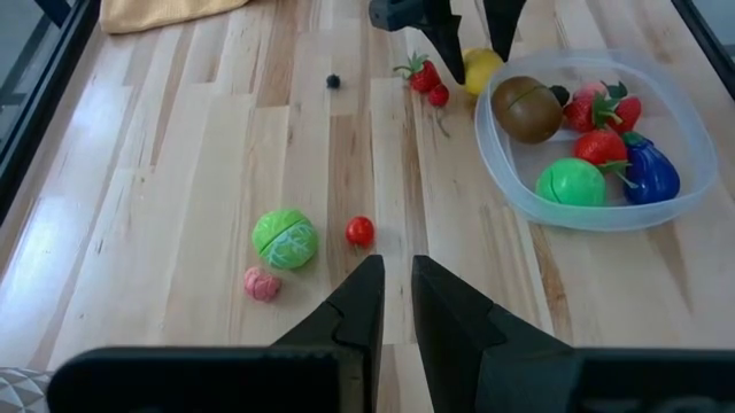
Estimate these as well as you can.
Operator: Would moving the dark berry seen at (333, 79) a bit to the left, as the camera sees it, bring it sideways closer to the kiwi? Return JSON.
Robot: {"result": "no"}
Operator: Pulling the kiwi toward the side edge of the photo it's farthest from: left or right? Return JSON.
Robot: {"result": "left"}
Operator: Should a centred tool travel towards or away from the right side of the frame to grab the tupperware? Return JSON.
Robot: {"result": "towards"}
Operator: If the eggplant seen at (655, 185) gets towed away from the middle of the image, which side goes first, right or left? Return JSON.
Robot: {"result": "right"}
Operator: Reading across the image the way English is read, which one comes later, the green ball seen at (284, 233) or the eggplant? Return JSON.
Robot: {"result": "the eggplant"}
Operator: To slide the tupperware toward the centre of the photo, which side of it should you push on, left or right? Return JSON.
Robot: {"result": "right"}
